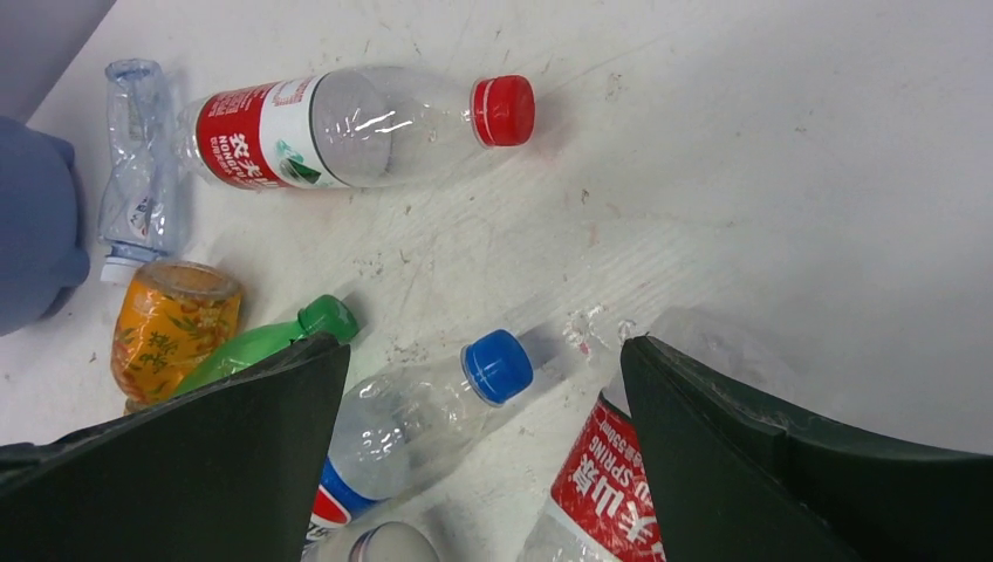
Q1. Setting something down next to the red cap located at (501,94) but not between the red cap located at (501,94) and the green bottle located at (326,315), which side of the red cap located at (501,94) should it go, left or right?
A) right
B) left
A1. A)

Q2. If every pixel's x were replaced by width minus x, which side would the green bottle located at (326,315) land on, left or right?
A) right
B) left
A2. A)

